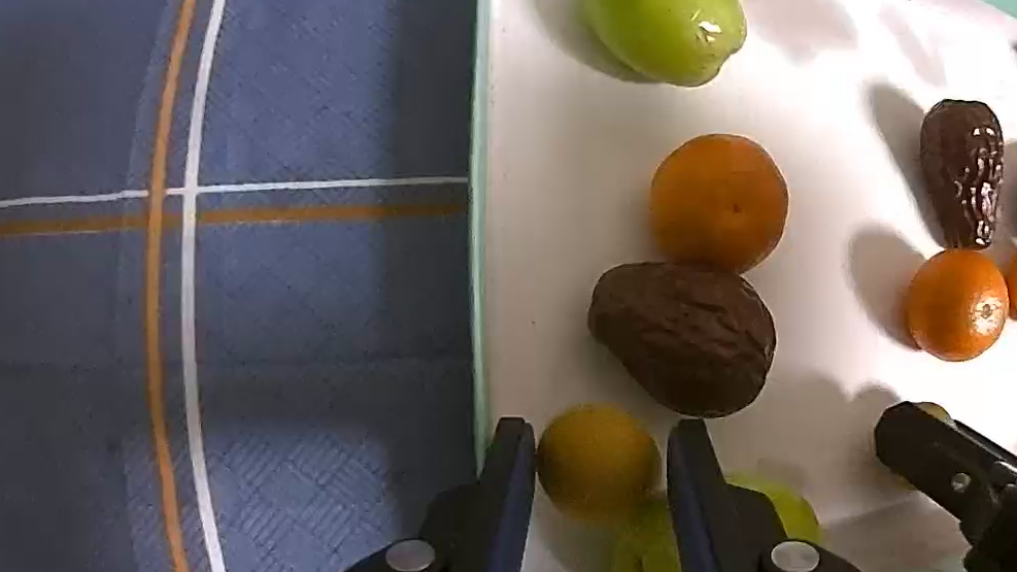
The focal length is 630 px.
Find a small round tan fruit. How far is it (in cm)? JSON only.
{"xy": [597, 458], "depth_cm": 12.0}
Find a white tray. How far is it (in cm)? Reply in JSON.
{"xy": [872, 26], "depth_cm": 22.3}
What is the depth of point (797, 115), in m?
0.195
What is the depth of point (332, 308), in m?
0.140
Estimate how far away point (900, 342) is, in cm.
18.6
